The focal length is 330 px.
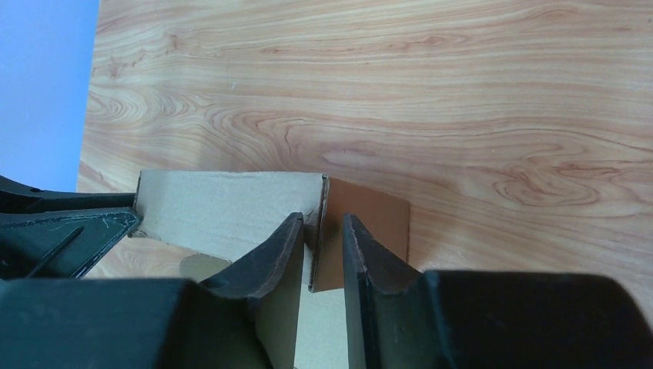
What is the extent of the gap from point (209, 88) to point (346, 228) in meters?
0.295

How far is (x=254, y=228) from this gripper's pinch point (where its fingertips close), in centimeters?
3.2

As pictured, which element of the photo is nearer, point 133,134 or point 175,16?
point 175,16

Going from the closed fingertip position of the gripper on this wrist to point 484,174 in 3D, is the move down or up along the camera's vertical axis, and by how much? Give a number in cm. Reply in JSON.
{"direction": "up", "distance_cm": 2.2}

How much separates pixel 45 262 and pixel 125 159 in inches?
11.29

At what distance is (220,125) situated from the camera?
343mm

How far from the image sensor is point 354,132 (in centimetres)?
24.3

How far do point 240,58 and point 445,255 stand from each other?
0.865 feet

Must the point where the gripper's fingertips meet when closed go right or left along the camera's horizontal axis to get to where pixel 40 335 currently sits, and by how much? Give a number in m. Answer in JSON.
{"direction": "left", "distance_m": 0.020}

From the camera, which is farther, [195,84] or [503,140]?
[195,84]

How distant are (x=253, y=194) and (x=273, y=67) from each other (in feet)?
0.562

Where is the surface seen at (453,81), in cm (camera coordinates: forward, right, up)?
(20.1, 8.0, 6.2)

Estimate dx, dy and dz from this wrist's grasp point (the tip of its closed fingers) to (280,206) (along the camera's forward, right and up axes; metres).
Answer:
(0.006, -0.014, 0.007)

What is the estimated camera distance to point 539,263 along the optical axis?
0.559 feet

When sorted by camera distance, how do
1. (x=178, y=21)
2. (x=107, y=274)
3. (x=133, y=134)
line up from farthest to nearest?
(x=107, y=274) > (x=133, y=134) > (x=178, y=21)

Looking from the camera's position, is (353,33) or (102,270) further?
(102,270)

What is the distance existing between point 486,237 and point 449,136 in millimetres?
63

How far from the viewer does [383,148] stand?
0.228 meters

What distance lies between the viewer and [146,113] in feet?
1.462

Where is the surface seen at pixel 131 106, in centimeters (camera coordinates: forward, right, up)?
(47.6, -27.8, 11.1)

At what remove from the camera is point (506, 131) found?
18.3 cm

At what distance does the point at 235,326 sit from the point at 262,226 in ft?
0.372

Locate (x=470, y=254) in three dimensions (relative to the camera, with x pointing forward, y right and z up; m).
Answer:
(0.191, 0.085, -0.042)

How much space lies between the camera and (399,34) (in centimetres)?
22.5

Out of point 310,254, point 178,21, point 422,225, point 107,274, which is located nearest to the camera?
point 310,254

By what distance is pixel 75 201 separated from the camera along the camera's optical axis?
248 millimetres

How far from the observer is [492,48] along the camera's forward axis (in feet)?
0.620
